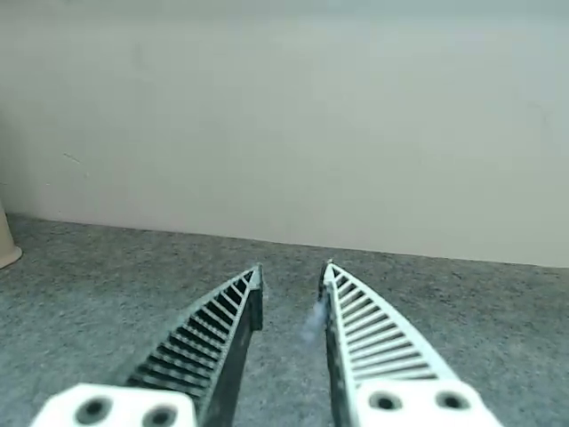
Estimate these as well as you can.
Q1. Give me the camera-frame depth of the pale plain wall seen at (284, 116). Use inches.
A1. 14

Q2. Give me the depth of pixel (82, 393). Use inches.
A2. 3

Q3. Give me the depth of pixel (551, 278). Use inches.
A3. 13

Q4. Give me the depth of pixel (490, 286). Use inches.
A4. 13

